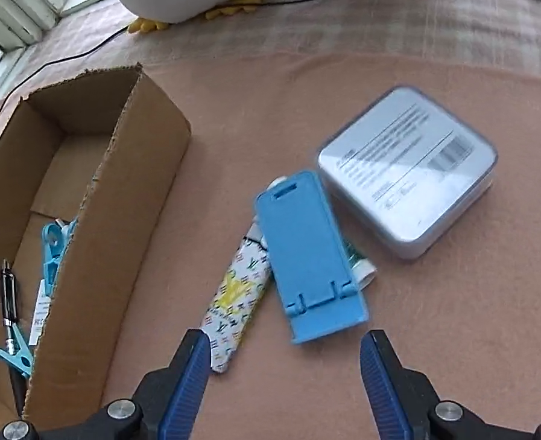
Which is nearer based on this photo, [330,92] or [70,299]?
[70,299]

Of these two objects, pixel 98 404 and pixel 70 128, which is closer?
pixel 98 404

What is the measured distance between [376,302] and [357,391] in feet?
0.140

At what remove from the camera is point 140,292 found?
0.216 meters

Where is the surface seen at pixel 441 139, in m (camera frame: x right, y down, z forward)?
(0.081, -0.039, 0.161)

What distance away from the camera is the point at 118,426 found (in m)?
0.067

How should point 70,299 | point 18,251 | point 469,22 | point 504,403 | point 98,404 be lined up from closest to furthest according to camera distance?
point 504,403 → point 70,299 → point 98,404 → point 469,22 → point 18,251

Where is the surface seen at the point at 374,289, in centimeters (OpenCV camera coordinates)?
(4.9, 3.3, 17.0)

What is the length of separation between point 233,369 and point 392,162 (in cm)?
12.9

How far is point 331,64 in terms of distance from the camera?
0.769ft

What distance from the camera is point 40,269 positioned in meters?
0.258

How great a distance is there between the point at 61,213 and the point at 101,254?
0.119 m

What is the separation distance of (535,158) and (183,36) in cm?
30.8

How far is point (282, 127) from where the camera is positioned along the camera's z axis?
0.741 feet

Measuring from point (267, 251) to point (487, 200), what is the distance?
0.115 m

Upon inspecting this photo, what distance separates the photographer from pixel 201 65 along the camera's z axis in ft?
0.937

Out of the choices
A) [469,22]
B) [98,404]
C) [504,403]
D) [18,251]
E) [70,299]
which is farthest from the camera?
[18,251]

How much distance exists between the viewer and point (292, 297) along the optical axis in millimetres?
169

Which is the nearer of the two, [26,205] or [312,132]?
[312,132]

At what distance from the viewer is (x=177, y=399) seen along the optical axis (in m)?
0.080

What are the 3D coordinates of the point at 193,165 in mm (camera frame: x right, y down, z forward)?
(-51, -36, 240)

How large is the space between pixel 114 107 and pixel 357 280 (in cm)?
20.8

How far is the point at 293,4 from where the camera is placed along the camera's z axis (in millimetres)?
283
